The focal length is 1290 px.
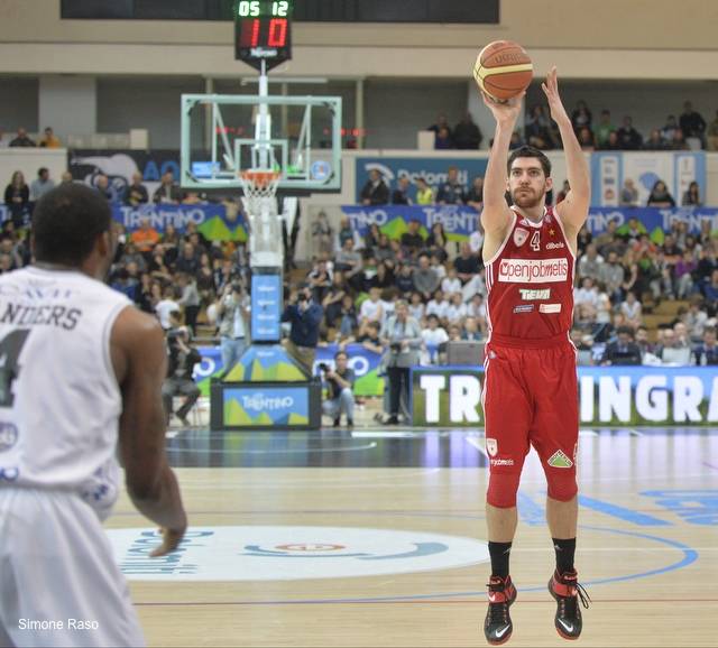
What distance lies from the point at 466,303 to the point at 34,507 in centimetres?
1849

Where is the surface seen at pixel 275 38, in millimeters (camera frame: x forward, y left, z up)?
(17172, 1114, 3807)

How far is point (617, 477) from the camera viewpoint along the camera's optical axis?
1195 centimetres

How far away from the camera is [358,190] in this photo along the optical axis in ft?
91.7

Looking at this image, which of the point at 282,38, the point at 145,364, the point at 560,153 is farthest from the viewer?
the point at 560,153

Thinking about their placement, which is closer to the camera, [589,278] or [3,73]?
[589,278]

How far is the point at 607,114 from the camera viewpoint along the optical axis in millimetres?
30406

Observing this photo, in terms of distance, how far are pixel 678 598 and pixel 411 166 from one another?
2176 centimetres

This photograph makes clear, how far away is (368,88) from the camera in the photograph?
104ft

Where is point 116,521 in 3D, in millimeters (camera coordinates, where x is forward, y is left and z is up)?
(9156, 1727, -1408)

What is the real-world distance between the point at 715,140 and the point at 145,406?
28.2m

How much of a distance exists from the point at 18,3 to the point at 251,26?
1378 centimetres

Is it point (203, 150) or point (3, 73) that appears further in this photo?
point (3, 73)

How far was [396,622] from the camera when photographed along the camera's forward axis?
610cm

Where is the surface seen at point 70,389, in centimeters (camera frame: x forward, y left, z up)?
(303, 68, -15)

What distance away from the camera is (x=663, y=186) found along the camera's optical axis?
2691cm

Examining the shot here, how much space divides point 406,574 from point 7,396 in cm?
458

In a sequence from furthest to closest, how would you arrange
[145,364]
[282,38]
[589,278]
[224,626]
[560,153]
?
[560,153]
[589,278]
[282,38]
[224,626]
[145,364]

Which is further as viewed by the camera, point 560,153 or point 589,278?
point 560,153

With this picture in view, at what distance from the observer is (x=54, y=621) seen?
2941 millimetres

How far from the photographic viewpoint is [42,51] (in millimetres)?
29375

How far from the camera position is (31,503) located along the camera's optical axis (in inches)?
116

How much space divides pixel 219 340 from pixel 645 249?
8730 millimetres
